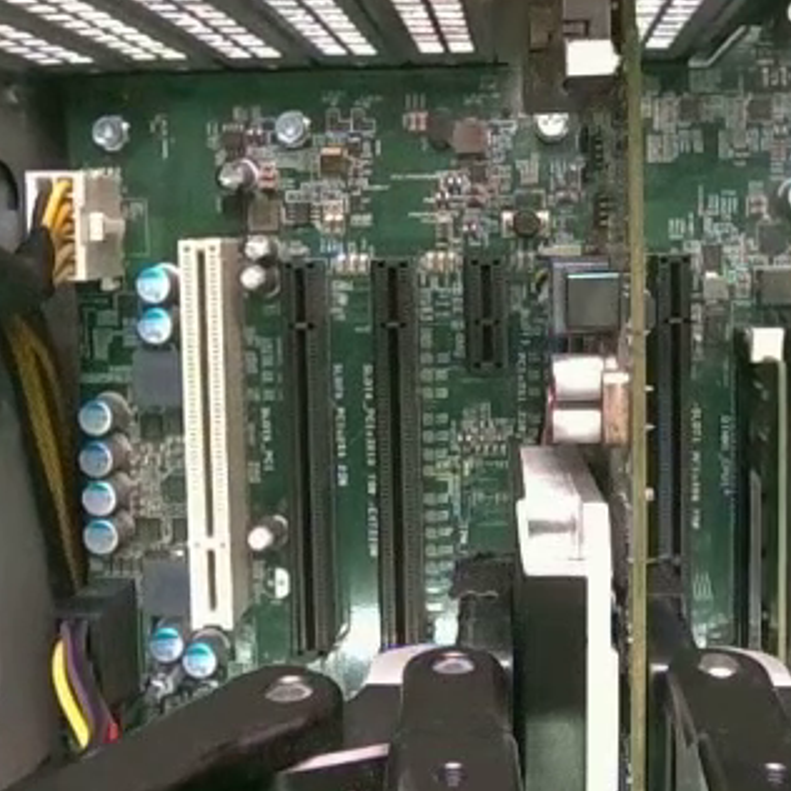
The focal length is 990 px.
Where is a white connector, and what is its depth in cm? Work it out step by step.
Pixel: (93, 188)
Edge pixels: (75, 171), (75, 281)
Span in pixels = 281 − 171 = 110 px
True span ≈ 2.3 cm
Depth = focal length × true span ÷ span in pixels = 990 × 2.3 ÷ 110 = 20.7 cm
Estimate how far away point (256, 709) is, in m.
0.097
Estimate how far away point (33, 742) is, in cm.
21.4
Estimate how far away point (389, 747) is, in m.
0.098
